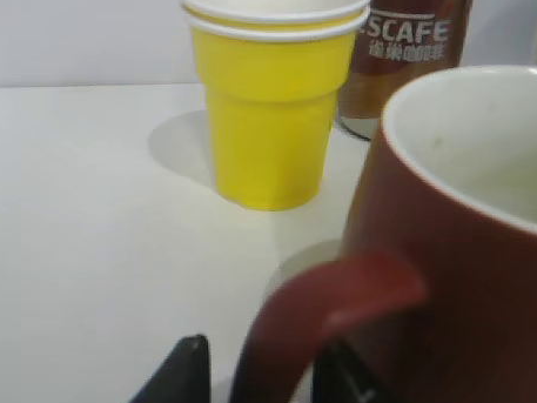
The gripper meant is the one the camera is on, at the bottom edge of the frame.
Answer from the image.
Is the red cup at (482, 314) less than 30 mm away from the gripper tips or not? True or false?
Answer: false
